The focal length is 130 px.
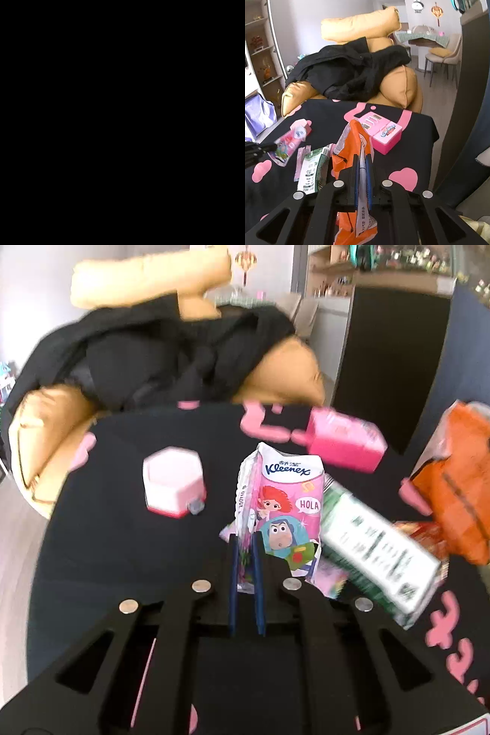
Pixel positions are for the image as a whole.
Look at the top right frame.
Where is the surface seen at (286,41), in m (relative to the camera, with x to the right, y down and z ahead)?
(-1.282, -1.329, 1.502)

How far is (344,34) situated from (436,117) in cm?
117.0

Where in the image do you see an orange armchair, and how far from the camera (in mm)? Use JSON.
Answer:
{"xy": [403, 85], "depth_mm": 449}

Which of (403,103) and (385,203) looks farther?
(403,103)

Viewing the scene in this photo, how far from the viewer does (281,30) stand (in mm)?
1320

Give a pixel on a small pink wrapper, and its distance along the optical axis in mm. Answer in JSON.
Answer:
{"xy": [298, 163], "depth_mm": 291}

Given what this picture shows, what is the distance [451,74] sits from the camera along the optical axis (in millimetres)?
2132

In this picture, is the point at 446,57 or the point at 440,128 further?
the point at 446,57

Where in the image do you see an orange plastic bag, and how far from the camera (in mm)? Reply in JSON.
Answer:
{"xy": [354, 139], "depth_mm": 137}

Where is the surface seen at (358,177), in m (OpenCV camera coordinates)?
(-0.006, 0.039, 0.087)

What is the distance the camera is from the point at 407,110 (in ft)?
1.463

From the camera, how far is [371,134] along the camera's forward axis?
304 mm

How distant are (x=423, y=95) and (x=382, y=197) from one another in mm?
1754

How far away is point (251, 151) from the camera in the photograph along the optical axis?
190mm

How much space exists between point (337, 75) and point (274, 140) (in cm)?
40.7

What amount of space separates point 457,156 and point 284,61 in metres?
2.340

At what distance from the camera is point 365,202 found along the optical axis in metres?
0.087

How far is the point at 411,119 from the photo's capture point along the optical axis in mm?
408

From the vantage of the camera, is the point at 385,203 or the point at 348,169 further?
the point at 348,169

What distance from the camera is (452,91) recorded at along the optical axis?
1671mm
